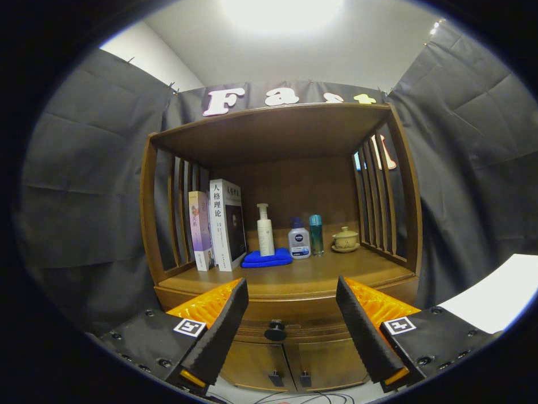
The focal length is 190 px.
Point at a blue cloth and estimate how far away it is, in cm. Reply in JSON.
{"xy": [281, 259], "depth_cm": 47.2}
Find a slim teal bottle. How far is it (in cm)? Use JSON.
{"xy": [316, 225], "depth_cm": 53.4}
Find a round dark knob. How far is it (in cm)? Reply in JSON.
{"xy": [276, 334], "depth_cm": 24.0}
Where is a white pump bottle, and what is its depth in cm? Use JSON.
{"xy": [263, 223], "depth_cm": 53.2}
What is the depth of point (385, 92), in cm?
148.0
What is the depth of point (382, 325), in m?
0.066
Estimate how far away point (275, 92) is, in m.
1.255
